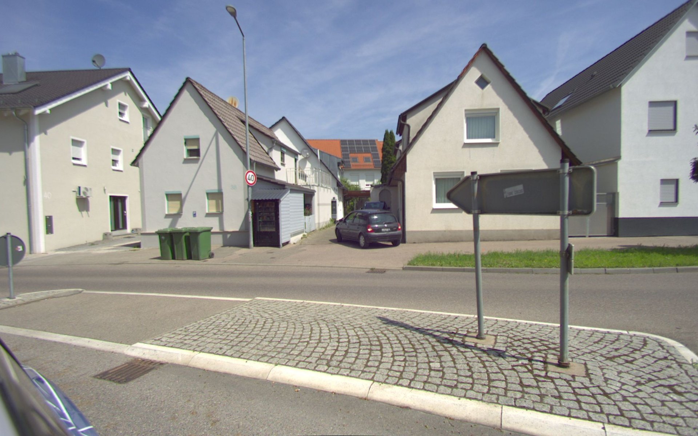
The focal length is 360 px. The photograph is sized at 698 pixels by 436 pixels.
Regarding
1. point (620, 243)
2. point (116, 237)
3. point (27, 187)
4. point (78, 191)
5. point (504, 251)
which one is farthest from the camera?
point (116, 237)

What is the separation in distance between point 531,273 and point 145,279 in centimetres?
942

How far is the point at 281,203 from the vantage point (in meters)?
14.3

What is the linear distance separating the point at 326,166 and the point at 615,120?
61.7 ft

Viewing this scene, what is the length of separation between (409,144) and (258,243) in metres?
7.26

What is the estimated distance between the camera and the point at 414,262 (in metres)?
9.52

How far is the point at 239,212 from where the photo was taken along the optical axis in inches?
611

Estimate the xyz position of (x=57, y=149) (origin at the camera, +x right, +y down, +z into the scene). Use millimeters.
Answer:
(-13217, -3018, 16785)

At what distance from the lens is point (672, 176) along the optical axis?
46.6ft

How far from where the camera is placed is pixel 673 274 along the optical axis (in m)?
7.65

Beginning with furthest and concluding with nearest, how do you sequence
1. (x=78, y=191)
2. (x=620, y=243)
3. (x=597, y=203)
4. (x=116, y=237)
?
(x=116, y=237)
(x=78, y=191)
(x=620, y=243)
(x=597, y=203)

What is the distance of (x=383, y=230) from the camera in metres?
13.7

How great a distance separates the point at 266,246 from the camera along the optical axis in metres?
14.6

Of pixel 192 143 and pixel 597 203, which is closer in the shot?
pixel 597 203

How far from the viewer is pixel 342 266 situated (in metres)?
10.0

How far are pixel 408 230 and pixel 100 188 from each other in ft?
54.3

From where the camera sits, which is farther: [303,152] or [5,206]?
[303,152]

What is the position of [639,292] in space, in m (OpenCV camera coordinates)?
(5.00, 1.24, 6.12)

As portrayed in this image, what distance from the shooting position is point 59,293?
24.3ft

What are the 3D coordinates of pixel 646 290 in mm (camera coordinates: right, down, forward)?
(5235, 1246, 6261)

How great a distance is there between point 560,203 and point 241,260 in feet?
34.1

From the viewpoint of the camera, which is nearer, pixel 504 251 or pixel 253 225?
pixel 504 251

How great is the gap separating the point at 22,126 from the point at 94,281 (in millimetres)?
11090
